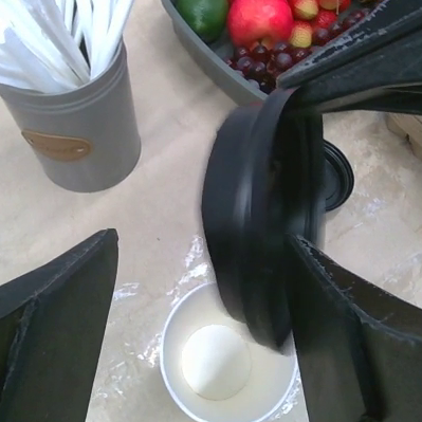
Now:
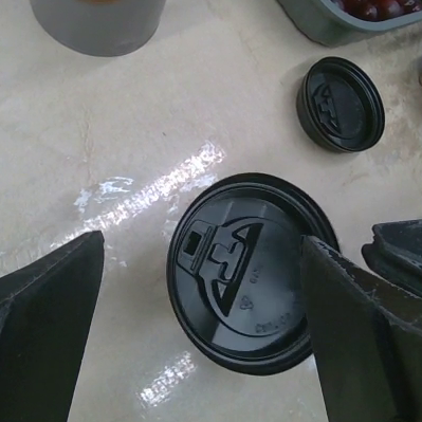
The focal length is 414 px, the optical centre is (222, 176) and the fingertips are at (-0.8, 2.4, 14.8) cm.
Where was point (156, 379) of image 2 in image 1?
out of view
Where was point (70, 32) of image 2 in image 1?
[70, 181]
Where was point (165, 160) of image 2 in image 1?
[162, 260]
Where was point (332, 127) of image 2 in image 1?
[307, 193]
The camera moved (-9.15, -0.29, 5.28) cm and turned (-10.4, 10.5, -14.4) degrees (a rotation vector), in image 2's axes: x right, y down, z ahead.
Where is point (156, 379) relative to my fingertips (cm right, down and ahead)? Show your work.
Same point in image 1: out of view, so can't triangulate
Depth by eye ≈ 28.6 cm
Right of the camera = (x − centre x) × depth ÷ focal length = (156 − 222) × 28.6 ÷ 414 = -4.6 cm
Down from the camera = (y − centre y) × depth ÷ focal length = (379 − 176) × 28.6 ÷ 414 = 14.0 cm
Offset = (right, down, depth) − fingertips = (-4.6, 14.0, 28.6) − (-0.8, 2.4, 14.8) = (-3.8, 11.6, 13.8) cm
Between the fingers? no
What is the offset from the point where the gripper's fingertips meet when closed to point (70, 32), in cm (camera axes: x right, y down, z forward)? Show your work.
Same point in image 1: (70, 181)
Lens distortion: small
With the camera's turn undone = (70, 181) rotated by (10.4, -10.5, 14.4) degrees = (-14, 50)
Shift in x = -14 − 70 = -84 px
Pixels from centre = -14 − 222 = -236 px
Depth = (focal length × move right − pixels from centre × move ahead) ÷ shift = (414 × (-9.15) − (-236) × 5.28) ÷ (-84) = (-3788.1 − (-1246.08)) ÷ (-84) = -2542.02 ÷ (-84) = 30.3 cm
Right of the camera = (x − centre x) × depth ÷ focal length = (70 − 222) × 30.3 ÷ 414 = -11.1 cm
Down from the camera = (y − centre y) × depth ÷ focal length = (32 − 176) × 30.3 ÷ 414 = -10.5 cm
Offset = (right, down, depth) − fingertips = (-11.1, -10.5, 30.3) − (-0.8, 2.4, 14.8) = (-10.3, -12.9, 15.5) cm
Between the fingers? no
